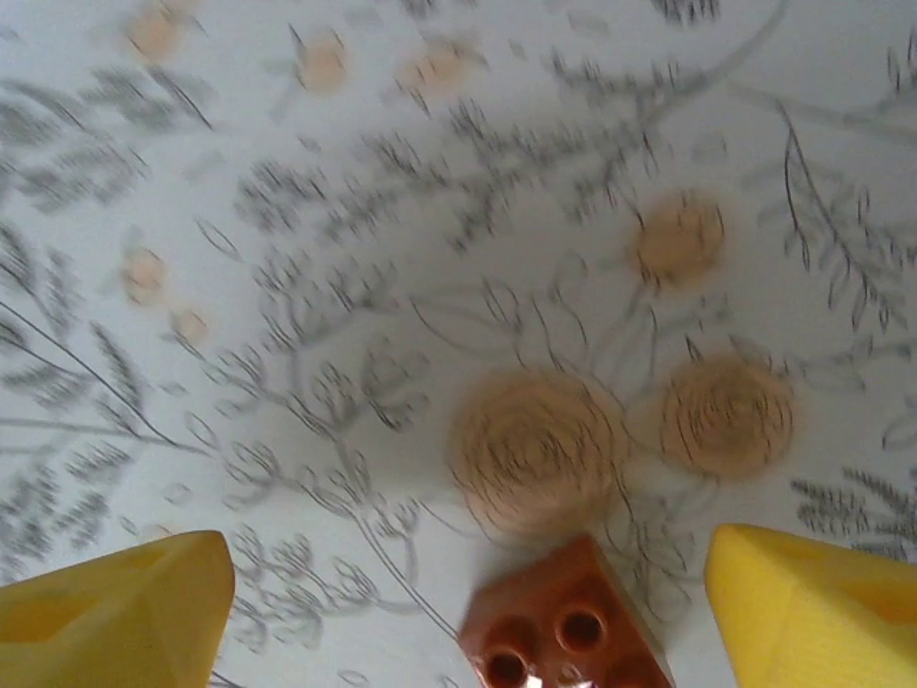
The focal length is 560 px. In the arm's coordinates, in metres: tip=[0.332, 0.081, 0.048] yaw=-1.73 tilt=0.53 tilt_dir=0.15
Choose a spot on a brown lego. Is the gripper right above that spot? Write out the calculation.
Brown lego: pixel (559, 624)
Where the gripper would land: (494, 511)
Gap right in the picture ~ 0.015 m
Gap up in the picture ~ -0.015 m
Picture right, in the arm's axes = (cos(yaw), sin(yaw)) = (cos(-1.73), sin(-1.73)) = (-0.159, -0.987)
Picture up, in the arm's axes = (-sin(yaw), cos(yaw)) = (0.987, -0.159)
Move = gap right * picture right + gap up * picture up = 0.015 * (-0.159, -0.987) + (-0.015) * (0.987, -0.159) = (-0.017, -0.012) m
Target = tip + move = (0.332, 0.081) + (-0.017, -0.012) = (0.315, 0.069) m
Distance to move = sqrt((-0.017)**2 + (-0.012)**2) = 0.021 m
Lined up (within 0.02 m)? 0.021 >= 0.02, so no
